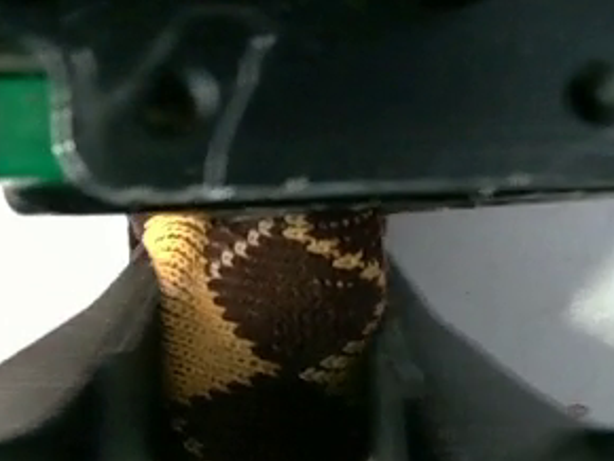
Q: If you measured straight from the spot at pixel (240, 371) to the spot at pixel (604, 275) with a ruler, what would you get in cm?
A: About 6.2 centimetres.
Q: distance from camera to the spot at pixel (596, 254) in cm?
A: About 13.5 centimetres.
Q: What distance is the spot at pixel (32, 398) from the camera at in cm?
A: About 8.0 centimetres.
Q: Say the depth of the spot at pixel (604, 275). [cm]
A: About 13.3 centimetres.
